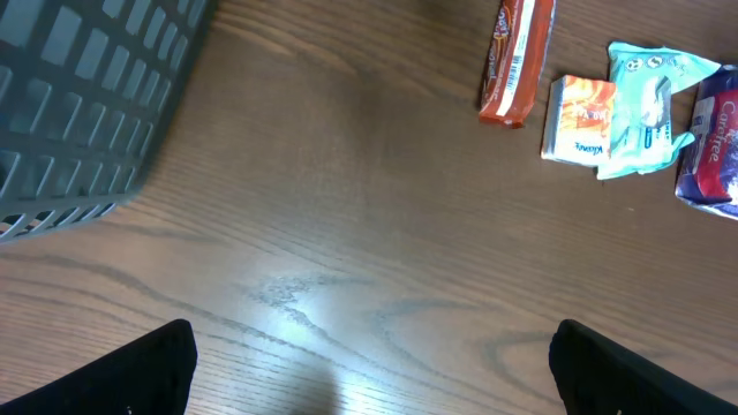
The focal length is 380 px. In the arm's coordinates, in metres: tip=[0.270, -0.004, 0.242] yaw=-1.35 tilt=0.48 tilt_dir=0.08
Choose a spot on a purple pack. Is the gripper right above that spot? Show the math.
Purple pack: at (708, 174)
Going straight down, the gripper lands at: (350, 249)
Gap right in the image: about 0.311 m
Gap up in the image: about 0.071 m
Image right, in the arm's axes = (cos(yaw), sin(yaw)) = (cos(-1.35), sin(-1.35)) = (0.219, -0.976)
Image up, in the arm's axes = (-sin(yaw), cos(yaw)) = (0.976, 0.219)
Move = gap right * image right + gap up * image up = 0.311 * (0.219, -0.976) + 0.071 * (0.976, 0.219) = (0.137, -0.288) m
New position = tip + move = (0.270, -0.004) + (0.137, -0.288) = (0.407, -0.292) m
Distance to move = sqrt(0.137^2 + (-0.288)^2) = 0.319 m
Lined up (within 0.02 m)? 0.319 >= 0.02, so no
